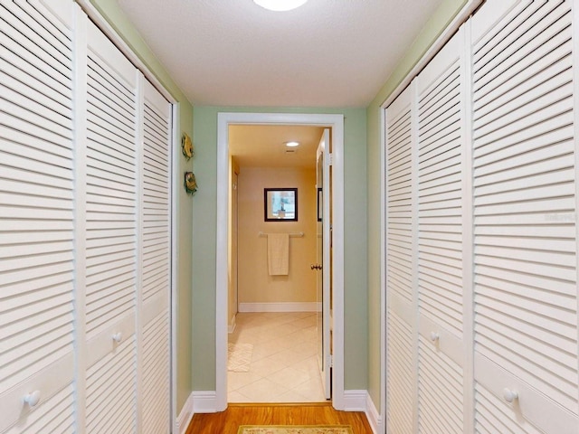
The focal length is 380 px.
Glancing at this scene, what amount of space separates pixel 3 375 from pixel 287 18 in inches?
58.8

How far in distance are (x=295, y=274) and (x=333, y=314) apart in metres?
3.00

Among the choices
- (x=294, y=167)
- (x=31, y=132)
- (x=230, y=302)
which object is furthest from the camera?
(x=294, y=167)

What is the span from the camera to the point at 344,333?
2.72 metres

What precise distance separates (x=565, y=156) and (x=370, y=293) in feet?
6.34

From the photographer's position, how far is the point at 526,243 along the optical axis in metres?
0.98

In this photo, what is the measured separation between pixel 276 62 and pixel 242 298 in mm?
4286

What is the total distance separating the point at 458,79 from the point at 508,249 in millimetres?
662

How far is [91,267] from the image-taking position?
4.32 feet

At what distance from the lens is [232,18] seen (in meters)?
1.52

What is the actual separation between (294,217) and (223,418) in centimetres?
342

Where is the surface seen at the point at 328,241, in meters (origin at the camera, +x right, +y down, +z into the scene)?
(0.29, 0.19, 2.83)

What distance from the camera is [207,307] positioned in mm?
2717

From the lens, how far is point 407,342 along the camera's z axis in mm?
1932

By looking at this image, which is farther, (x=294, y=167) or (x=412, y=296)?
(x=294, y=167)

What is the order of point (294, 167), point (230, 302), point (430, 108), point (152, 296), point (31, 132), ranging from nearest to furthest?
point (31, 132) < point (430, 108) < point (152, 296) < point (230, 302) < point (294, 167)

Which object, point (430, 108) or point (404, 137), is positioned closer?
point (430, 108)

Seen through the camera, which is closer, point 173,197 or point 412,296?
point 412,296

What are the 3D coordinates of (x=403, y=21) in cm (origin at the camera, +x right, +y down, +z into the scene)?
(47, -81, 155)

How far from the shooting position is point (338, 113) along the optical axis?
8.96 ft

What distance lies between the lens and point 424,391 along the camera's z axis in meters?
1.69

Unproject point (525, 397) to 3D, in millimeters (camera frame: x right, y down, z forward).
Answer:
(616, 472, 986)

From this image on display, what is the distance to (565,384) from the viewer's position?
2.80 feet
